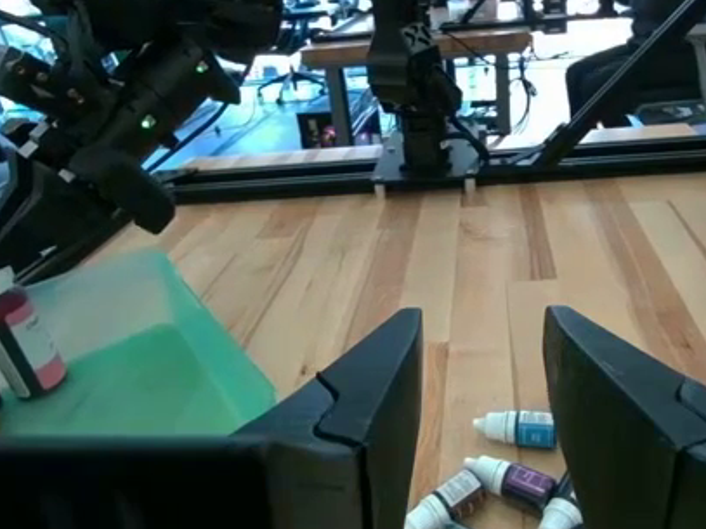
Q: offset fingertips→the red bottle, gripper frame, all three axes
[A] right by 11.5 inches, then up by 5.4 inches, then forward by 9.1 inches [B] left by 11.5 inches, then down by 5.4 inches, then forward by 9.1 inches [C] left by 11.5 inches, then up by 5.4 inches, then forward by 9.1 inches [D] right by 11.5 inches, then down by 5.4 inches, then forward by 9.1 inches
A: B
